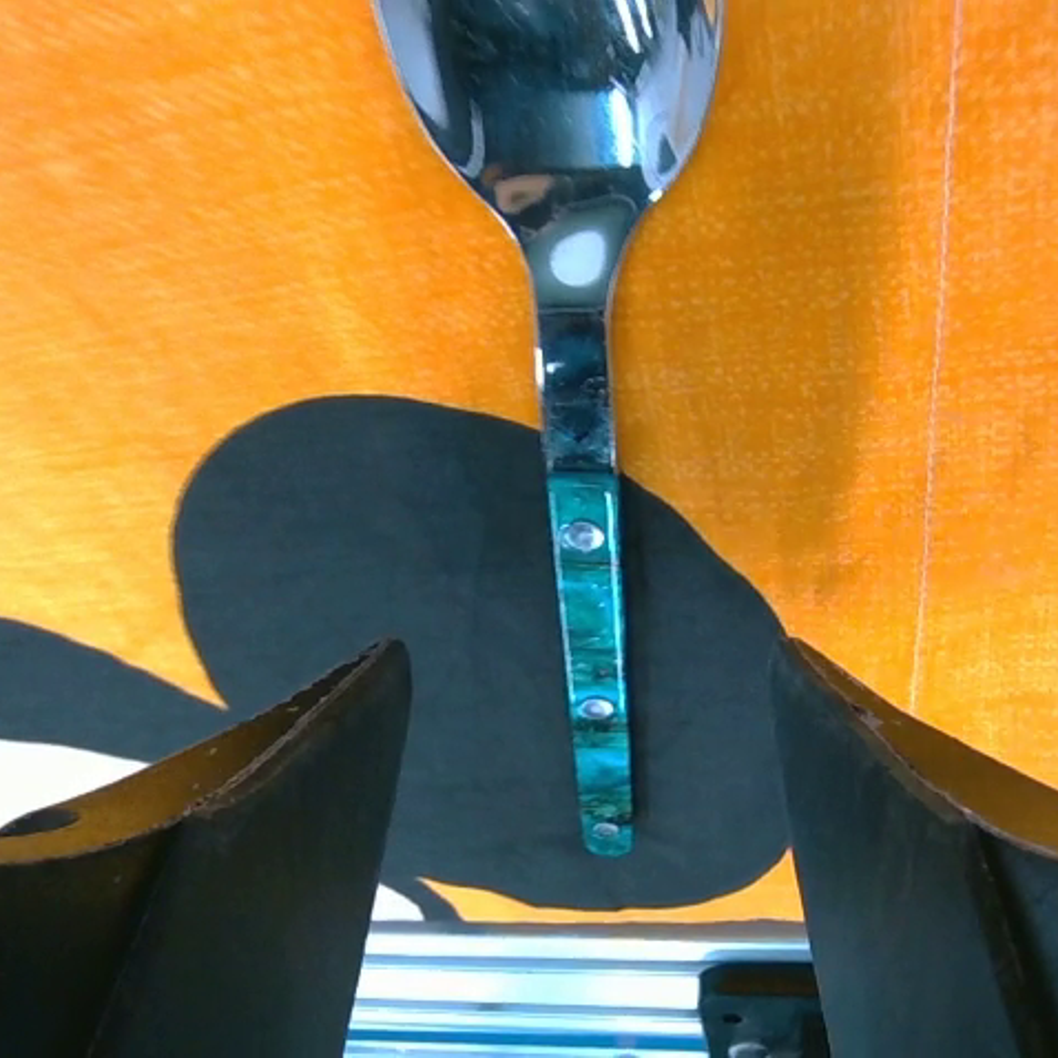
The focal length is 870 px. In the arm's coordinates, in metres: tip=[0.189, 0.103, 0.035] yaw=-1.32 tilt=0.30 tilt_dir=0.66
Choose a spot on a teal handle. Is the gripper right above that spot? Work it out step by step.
Teal handle: pixel (594, 640)
Going straight down, the gripper lands at: (597, 600)
Gap right in the image ≈ -0.001 m
Gap up in the image ≈ -0.010 m
Image right, in the arm's axes = (cos(yaw), sin(yaw)) = (cos(-1.32), sin(-1.32)) = (0.248, -0.969)
Image up, in the arm's axes = (-sin(yaw), cos(yaw)) = (0.969, 0.248)
Move = gap right · image right + gap up · image up = -0.001 · (0.248, -0.969) + (-0.010) · (0.969, 0.248) = (-0.010, -0.002) m
Goal = tip + move = (0.189, 0.103) + (-0.010, -0.002) = (0.179, 0.101) m
Length of the move = √((-0.010)² + (-0.002)²) = 0.010 m
Lined up (within 0.02 m)? 0.010 < 0.02, so yes
